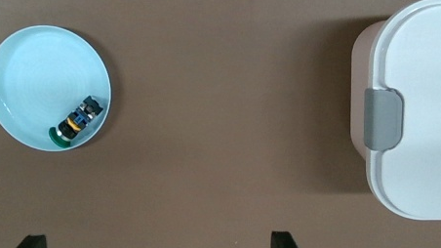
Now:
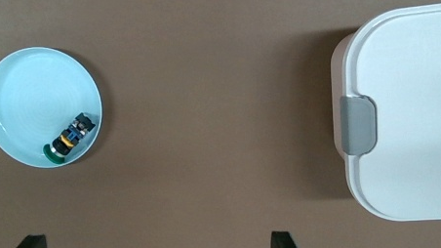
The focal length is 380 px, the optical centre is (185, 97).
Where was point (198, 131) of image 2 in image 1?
[209, 119]
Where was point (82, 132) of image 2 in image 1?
[89, 115]
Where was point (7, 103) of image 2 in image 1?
[12, 83]
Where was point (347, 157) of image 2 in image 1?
[369, 152]
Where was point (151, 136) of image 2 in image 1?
[161, 122]
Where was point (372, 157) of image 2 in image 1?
[396, 153]
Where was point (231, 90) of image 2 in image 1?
[246, 77]
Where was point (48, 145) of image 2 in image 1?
[53, 128]
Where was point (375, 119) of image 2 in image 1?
[401, 114]
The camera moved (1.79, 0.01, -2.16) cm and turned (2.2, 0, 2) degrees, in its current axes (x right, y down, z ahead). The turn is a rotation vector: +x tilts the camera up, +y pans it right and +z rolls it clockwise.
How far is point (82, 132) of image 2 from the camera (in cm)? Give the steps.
In image 1: (89, 115)
Lens distortion: small
Corrected for the turn = (89, 115) rotated by (-2.2, 0, -2) degrees = (90, 133)
Shift in x = 90 - 82 = 8 px, too small to triangulate
Depth ~ 55.5 cm
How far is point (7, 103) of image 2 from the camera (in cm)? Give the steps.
In image 1: (12, 83)
Lens distortion: small
Corrected for the turn = (12, 83) rotated by (-2.2, 0, -2) degrees = (12, 104)
Shift in x = 12 - 7 = 5 px, too small to triangulate
Depth ~ 58.7 cm
